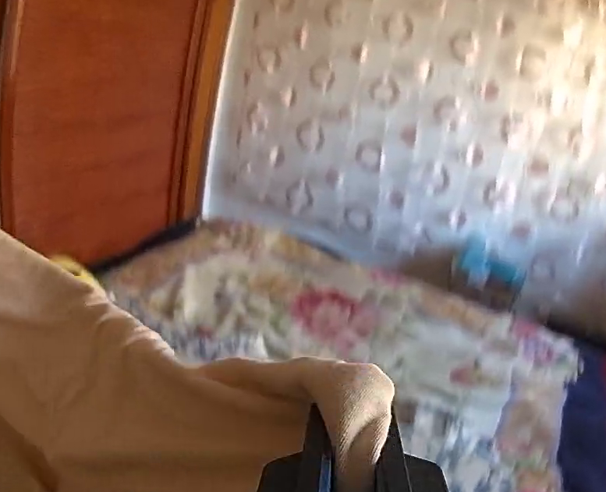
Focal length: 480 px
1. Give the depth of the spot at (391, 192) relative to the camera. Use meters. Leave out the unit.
2.28
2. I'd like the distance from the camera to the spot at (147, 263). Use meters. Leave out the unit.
1.37
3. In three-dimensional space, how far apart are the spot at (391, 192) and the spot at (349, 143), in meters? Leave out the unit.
0.32
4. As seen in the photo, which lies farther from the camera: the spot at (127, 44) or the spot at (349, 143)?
spot at (349, 143)
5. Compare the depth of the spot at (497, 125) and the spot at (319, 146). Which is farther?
spot at (319, 146)
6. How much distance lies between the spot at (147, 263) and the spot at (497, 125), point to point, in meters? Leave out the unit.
1.58
